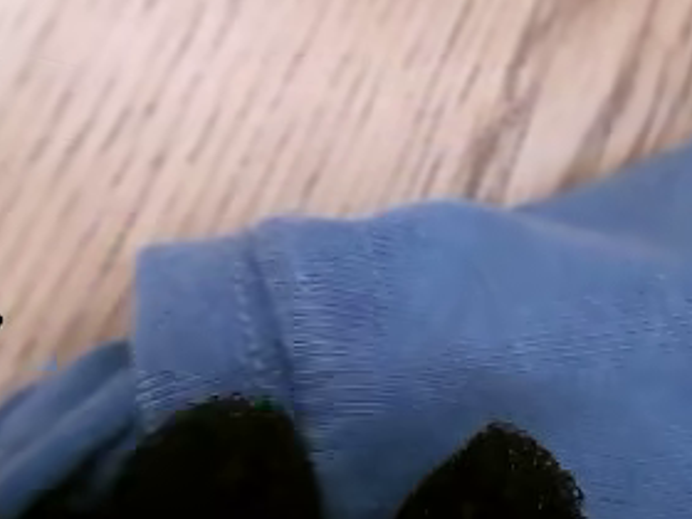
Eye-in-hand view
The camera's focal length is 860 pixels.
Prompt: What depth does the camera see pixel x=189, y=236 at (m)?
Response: Around 0.115 metres.

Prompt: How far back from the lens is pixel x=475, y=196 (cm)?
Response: Around 12.3 centimetres.

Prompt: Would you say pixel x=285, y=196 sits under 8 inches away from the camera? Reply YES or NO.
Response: YES.

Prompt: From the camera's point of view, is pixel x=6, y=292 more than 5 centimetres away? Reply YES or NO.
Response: YES.

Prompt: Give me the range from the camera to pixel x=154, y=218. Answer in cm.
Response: Around 11.5 centimetres.

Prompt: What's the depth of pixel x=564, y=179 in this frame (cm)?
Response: Around 12.6 centimetres.

